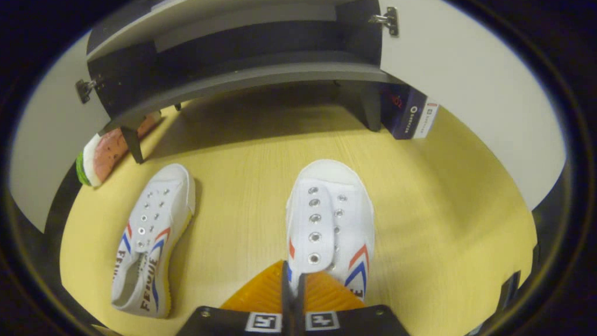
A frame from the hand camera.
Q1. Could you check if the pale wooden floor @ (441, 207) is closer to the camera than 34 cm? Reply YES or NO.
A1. YES

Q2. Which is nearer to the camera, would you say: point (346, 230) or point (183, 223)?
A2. point (346, 230)

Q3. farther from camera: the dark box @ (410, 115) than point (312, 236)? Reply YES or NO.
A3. YES

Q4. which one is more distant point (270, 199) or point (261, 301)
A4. point (270, 199)

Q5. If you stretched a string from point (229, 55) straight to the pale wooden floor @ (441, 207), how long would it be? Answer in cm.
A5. ~59.1 cm

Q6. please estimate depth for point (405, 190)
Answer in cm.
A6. ~21.8 cm

